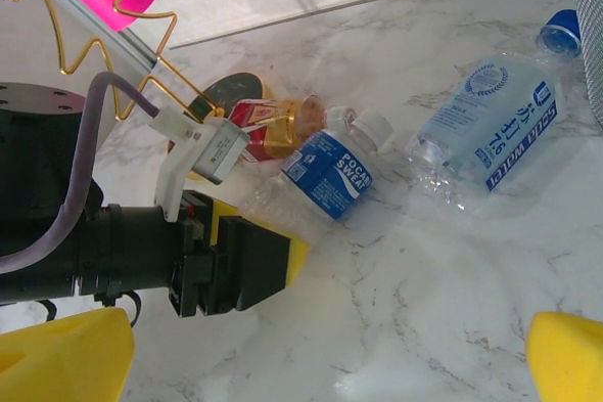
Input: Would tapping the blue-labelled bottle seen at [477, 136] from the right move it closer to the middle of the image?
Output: yes
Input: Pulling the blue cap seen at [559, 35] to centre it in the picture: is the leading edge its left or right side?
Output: left
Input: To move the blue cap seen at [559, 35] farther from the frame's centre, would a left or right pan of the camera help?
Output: left
